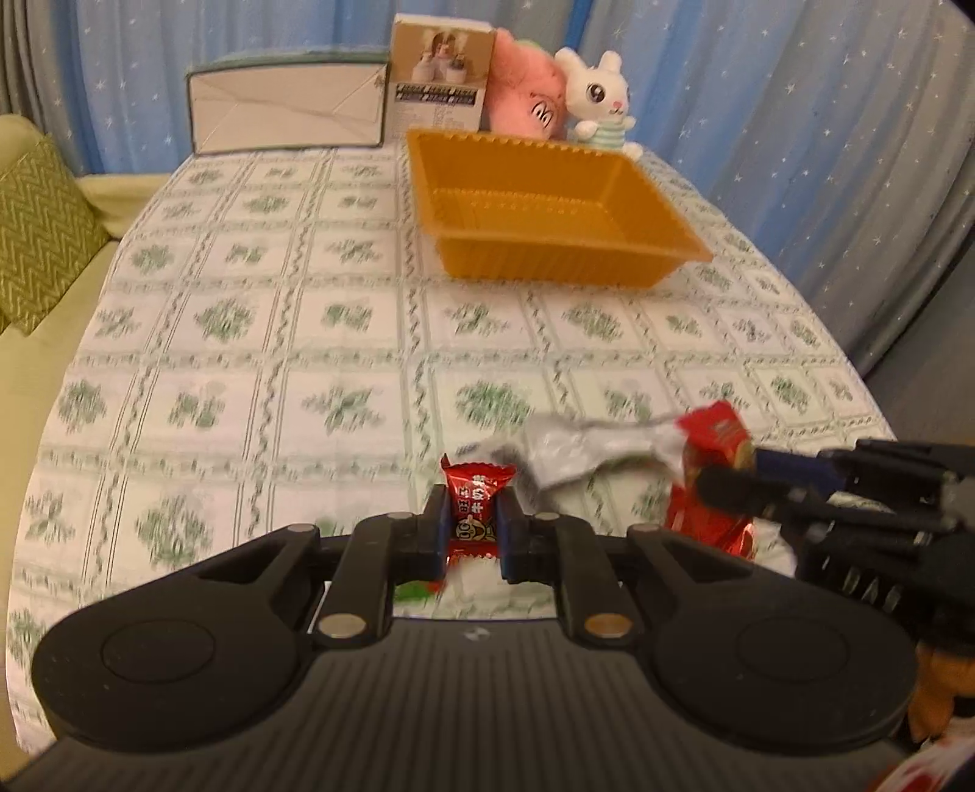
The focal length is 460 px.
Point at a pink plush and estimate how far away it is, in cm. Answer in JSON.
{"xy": [528, 95], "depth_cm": 55.2}
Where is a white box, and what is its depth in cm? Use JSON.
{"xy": [287, 116], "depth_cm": 48.5}
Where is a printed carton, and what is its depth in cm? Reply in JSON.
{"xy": [442, 80], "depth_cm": 50.9}
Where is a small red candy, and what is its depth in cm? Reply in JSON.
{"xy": [477, 503], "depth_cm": 14.7}
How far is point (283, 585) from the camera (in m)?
0.069
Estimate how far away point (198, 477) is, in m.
0.232
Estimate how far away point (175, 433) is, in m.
0.246
